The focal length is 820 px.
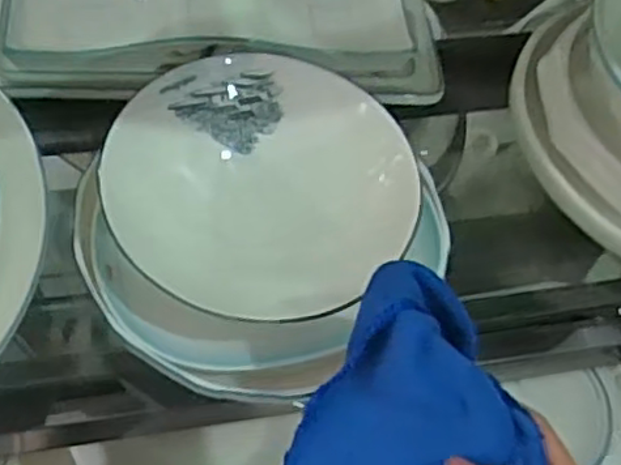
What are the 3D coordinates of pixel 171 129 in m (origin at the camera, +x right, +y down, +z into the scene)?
(-0.107, -0.079, 0.620)

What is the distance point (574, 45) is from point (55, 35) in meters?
0.459

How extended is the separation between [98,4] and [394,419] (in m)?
0.476

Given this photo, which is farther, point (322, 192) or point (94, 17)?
point (94, 17)

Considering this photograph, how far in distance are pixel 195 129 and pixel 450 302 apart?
0.263m

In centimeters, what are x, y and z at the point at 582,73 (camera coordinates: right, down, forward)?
(23.6, -14.0, 75.7)

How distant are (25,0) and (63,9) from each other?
0.035m

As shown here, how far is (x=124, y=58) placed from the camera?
2.312ft

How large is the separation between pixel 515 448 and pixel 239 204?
28.6cm

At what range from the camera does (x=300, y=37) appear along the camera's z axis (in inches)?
29.55

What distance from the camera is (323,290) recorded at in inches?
21.76

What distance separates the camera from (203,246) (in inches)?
23.26

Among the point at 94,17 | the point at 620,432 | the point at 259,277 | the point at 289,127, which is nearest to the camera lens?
the point at 259,277

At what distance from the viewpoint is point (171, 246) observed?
57.3cm

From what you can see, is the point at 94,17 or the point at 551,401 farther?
the point at 551,401

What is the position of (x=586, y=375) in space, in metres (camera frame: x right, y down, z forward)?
(0.299, 0.158, 0.936)

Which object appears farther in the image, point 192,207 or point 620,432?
point 620,432

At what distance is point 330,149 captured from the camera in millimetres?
632

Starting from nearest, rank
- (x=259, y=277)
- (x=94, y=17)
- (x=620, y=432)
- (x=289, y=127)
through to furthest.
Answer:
1. (x=259, y=277)
2. (x=289, y=127)
3. (x=94, y=17)
4. (x=620, y=432)

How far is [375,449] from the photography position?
1.445ft

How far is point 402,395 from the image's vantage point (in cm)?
44.1

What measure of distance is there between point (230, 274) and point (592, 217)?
325 millimetres

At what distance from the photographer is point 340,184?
610 mm
